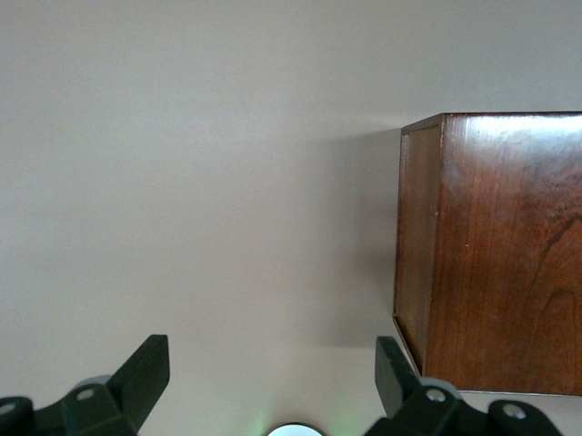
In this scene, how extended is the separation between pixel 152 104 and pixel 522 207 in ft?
1.928

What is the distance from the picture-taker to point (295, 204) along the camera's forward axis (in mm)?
630

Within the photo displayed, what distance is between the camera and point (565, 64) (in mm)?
559

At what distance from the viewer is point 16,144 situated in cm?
64.9

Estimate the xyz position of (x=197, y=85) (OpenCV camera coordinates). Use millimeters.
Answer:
(-166, -236, 607)

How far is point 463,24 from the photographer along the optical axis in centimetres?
55.8

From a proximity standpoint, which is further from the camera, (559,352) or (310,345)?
(310,345)

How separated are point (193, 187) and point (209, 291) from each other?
198mm

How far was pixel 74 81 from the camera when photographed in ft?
2.037

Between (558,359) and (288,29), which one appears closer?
(558,359)

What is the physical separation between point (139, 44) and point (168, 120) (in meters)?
0.136

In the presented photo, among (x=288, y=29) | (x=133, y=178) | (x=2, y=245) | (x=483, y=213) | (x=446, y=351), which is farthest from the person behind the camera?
(x=2, y=245)

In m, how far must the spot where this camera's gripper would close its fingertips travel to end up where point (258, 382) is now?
0.596

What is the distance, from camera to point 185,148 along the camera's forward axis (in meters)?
0.628

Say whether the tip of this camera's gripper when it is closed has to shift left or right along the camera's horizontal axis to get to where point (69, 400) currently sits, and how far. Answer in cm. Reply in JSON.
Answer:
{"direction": "left", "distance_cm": 5.5}

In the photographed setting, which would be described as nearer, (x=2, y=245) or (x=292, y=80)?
(x=292, y=80)

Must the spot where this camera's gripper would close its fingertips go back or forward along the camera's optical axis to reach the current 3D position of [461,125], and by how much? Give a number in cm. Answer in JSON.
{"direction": "forward", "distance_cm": 22.4}

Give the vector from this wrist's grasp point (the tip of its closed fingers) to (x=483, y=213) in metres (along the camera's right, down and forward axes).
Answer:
(0.228, -0.073, 0.238)

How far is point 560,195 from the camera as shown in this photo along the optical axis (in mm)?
393

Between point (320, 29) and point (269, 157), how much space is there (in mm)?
225

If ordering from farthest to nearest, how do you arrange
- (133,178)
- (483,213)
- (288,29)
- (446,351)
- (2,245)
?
(2,245)
(133,178)
(288,29)
(446,351)
(483,213)

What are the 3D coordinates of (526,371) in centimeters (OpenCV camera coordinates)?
(28.7, 18.4, 43.1)

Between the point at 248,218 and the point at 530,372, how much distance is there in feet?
1.543

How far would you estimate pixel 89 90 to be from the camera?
24.48 inches

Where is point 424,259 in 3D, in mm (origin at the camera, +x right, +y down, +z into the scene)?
(169, 48, 455)

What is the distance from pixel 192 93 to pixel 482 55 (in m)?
0.486

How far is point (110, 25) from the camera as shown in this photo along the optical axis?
600mm
